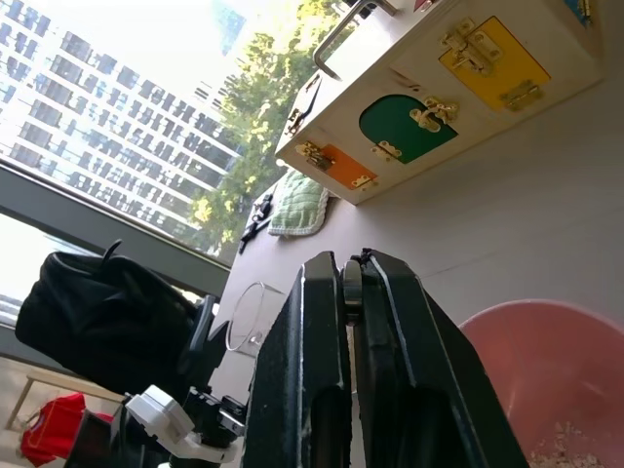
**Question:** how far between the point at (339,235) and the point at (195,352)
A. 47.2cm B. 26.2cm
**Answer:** A.

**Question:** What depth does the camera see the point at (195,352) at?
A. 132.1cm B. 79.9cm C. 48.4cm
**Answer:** B.

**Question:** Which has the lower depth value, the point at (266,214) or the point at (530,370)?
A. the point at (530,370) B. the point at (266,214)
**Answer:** A.

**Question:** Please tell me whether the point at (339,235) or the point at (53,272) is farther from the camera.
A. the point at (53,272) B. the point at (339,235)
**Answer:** A.

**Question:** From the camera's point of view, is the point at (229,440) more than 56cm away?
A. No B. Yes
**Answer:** A.

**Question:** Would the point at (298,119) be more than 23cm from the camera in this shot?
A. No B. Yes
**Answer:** B.

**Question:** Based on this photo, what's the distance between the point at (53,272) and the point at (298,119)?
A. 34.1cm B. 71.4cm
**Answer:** B.

